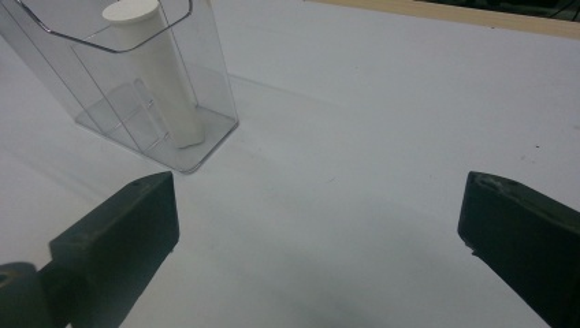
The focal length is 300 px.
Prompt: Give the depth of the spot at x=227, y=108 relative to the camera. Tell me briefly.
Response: It's 197 mm away.

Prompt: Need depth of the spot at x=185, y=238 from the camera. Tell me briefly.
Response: Looks like 162 mm.

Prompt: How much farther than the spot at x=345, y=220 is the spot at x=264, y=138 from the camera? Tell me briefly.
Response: 45 mm behind.

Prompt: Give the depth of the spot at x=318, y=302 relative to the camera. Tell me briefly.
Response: Roughly 136 mm.

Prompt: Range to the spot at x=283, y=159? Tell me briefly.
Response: About 195 mm from the camera.

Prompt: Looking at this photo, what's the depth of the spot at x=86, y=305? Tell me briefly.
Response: 56 mm.

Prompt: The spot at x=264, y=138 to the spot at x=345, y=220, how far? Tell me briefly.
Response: Roughly 82 mm.

